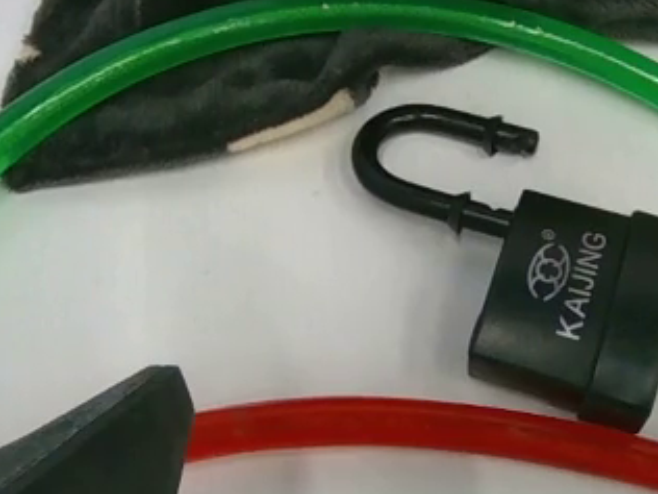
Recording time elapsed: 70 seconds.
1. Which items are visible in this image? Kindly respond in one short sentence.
The image shows an open black padlock, a green tube, a red tube, a dark plush fabric item and a black gripper finger.
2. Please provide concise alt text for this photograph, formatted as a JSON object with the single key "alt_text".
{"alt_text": "An open black KAIJING padlock on a white surface, with a green tube, a red tube and a dark fabric item nearby."}
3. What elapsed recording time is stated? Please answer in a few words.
70 seconds
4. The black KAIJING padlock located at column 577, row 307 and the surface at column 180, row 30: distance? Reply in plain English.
The direct distance between the black KAIJING padlock located at column 577, row 307 and the surface at column 180, row 30 works out to 0.141m.
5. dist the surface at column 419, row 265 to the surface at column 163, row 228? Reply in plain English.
In the real scene, the surface at column 419, row 265 and the surface at column 163, row 228 are separated by 0.074m, point to point.
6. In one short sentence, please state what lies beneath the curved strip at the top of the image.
A dark, plush fabric item lies beneath the curved strip.
